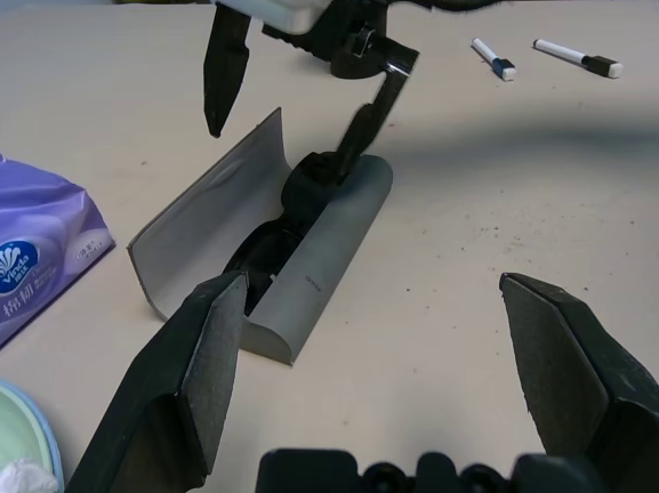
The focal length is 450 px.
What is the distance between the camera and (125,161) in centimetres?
37.4

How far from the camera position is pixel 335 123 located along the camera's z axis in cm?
38.6

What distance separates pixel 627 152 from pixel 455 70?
20.1 centimetres

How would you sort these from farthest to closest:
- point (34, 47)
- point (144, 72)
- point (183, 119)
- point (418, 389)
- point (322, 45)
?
1. point (34, 47)
2. point (144, 72)
3. point (183, 119)
4. point (322, 45)
5. point (418, 389)

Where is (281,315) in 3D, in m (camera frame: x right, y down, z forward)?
(-0.021, 0.030, 0.198)

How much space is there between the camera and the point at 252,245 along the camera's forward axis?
0.23 meters

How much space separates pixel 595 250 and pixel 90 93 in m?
0.53

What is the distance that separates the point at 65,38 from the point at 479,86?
26.50 inches

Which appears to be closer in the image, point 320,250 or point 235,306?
point 235,306

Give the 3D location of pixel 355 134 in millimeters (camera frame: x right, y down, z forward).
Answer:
(14, -61, 240)

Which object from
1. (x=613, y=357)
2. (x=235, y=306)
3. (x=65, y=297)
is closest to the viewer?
(x=613, y=357)

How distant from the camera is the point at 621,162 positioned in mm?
298

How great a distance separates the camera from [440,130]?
0.36 meters

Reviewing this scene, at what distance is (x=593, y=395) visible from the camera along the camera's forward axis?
0.250ft

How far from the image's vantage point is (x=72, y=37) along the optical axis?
0.72m

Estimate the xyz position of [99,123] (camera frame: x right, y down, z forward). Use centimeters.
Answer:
(-22.7, -12.2, 43.9)

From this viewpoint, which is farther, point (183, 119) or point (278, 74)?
point (278, 74)

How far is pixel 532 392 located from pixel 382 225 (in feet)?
0.59

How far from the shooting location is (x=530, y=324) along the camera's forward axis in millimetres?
102

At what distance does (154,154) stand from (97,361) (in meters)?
0.21

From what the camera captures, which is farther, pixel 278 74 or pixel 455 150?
pixel 278 74

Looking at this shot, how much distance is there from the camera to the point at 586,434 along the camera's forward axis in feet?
0.25

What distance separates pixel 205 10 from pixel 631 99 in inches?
26.83
